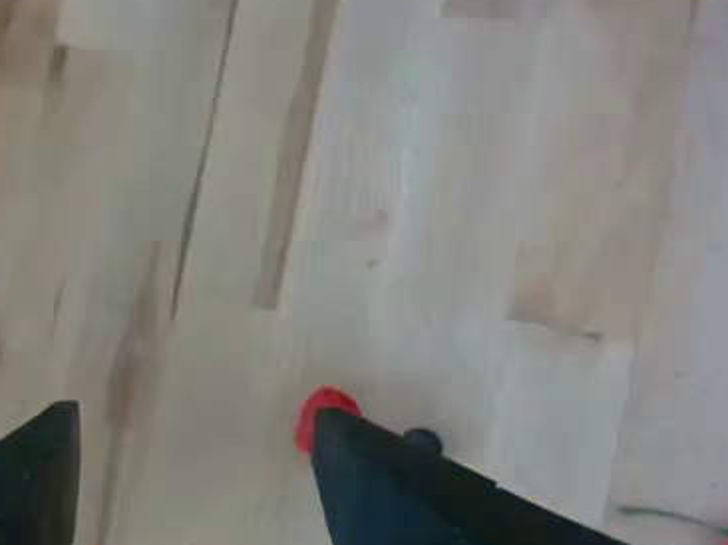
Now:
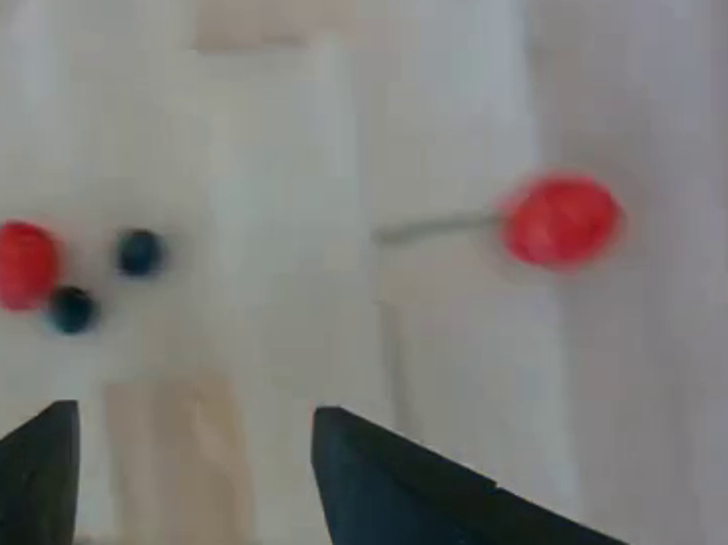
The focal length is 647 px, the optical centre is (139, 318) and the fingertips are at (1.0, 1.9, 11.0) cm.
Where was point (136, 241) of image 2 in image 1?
[423, 440]
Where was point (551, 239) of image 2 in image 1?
out of view
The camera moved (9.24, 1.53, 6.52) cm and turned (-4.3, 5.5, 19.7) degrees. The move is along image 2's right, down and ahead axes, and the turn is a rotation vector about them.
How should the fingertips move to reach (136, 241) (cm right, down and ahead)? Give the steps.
Same point in image 1: (423, 440)
Lens distortion: small
Corrected for the turn = (423, 440) rotated by (4.3, -5.5, -19.7) degrees = (366, 300)
Disparity in x = 366 - 136 = 230 px
Pixels from centre = 366 - 139 = 227 px
Depth = (focal length · move right - pixels from centre · move ahead) / disparity = (647 · 9.24 - 227 · 6.52) / 230 = (5978.28 - 1480.04) / 230 = 4498.24 / 230 = 19.6 cm
Right of the camera = (x - centre x) · depth / focal length = (136 - 139) · 19.6 / 647 = -0.1 cm
Down from the camera = (y - centre y) · depth / focal length = (241 - 318) · 19.6 / 647 = -2.3 cm
Offset = (right, down, depth) - fingertips = (-0.1, -2.3, 19.6) - (1.0, 1.9, 11.0) = (-1.1, -4.2, 8.6) cm
Between the fingers? no
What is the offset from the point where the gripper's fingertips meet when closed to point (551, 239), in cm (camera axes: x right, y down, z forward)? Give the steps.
Same point in image 1: out of view, so can't triangulate
Depth by eye ≈ 15.9 cm
Right of the camera ≈ 10.3 cm
Down from the camera ≈ -2.0 cm
Offset = (right, down, depth) - fingertips = (10.3, -2.0, 15.9) - (1.0, 1.9, 11.0) = (9.3, -3.9, 4.9) cm
Between the fingers? no
